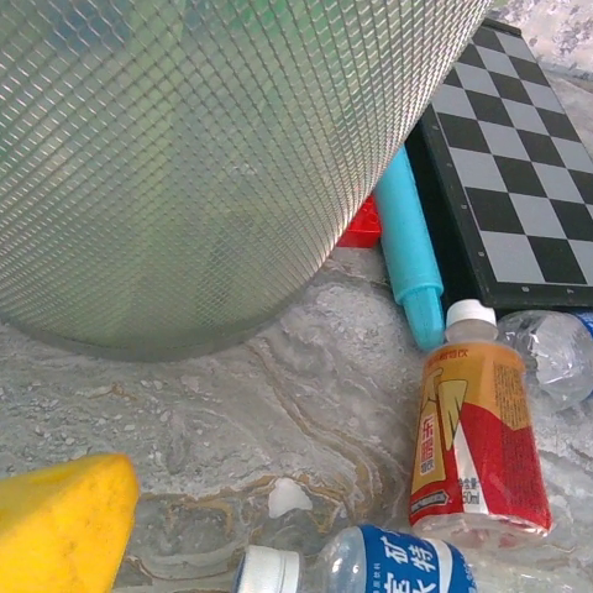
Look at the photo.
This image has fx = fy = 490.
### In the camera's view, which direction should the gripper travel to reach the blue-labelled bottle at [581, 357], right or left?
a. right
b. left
a. right

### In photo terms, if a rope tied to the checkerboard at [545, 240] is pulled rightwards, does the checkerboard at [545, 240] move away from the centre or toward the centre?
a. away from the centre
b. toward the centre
a. away from the centre

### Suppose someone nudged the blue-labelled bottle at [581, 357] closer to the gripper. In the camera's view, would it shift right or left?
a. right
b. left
b. left

